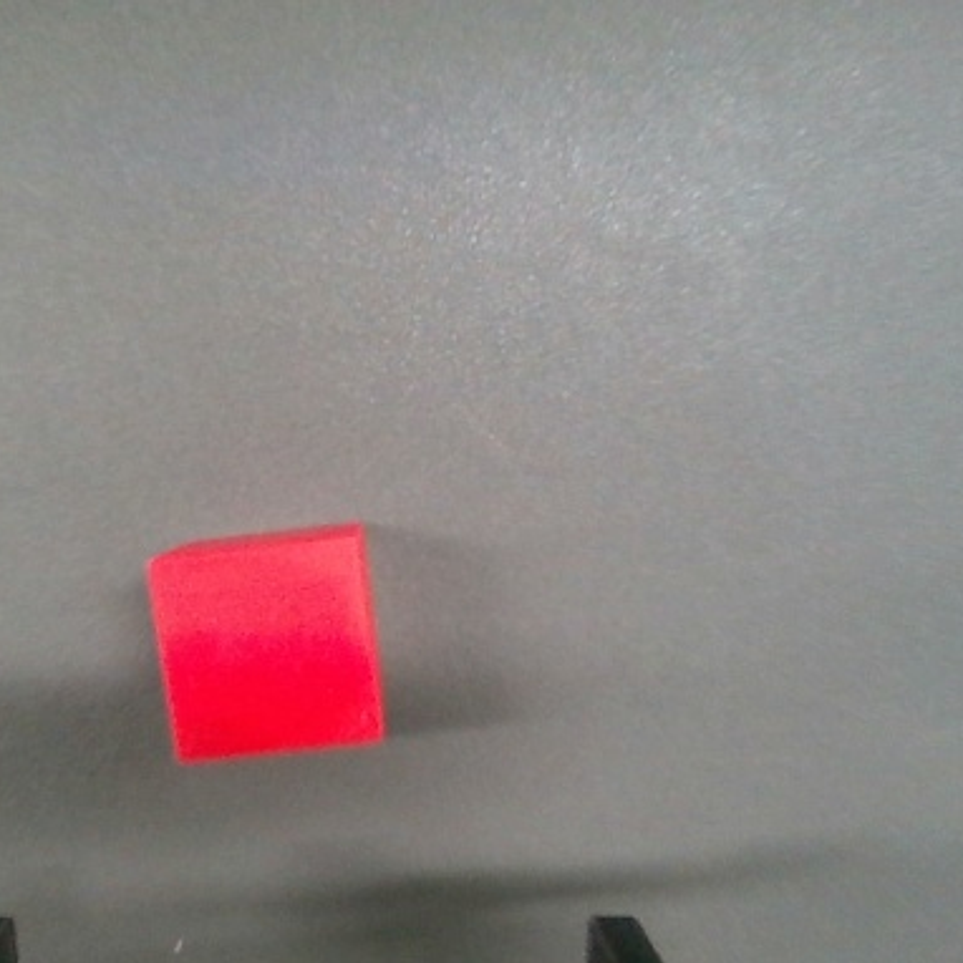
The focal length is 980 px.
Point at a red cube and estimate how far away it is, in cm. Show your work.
Location: (265, 616)
Opposite edges: (160, 656), (375, 631)
Size in pixels = √((375 - 160)² + (656 - 631)²) = 216 px
Real size ≈ 3.4 cm
Distance from the camera = focal length · real size / size in pixels = 980 · 3.4 / 216 = 15.4 cm
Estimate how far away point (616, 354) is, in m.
0.183
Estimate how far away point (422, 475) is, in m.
0.186
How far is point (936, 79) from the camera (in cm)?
17.7
